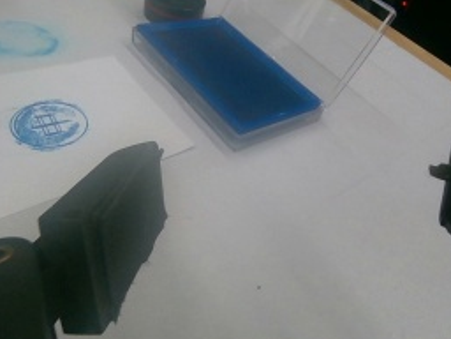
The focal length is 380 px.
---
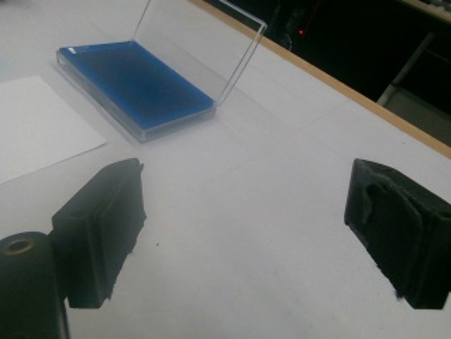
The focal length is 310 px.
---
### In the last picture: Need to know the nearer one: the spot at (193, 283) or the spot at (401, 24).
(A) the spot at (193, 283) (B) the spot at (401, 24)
A

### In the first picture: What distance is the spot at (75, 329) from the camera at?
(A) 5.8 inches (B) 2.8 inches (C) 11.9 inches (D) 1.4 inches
B

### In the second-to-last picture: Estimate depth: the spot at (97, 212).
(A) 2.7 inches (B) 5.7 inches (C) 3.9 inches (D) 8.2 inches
A

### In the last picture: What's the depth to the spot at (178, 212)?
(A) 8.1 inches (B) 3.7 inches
A

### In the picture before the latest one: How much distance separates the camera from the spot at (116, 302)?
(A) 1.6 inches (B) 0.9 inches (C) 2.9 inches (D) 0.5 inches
C

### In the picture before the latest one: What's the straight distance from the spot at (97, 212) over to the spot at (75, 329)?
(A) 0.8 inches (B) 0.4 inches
A

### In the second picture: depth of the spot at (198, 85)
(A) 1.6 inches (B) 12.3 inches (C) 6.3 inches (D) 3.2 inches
B

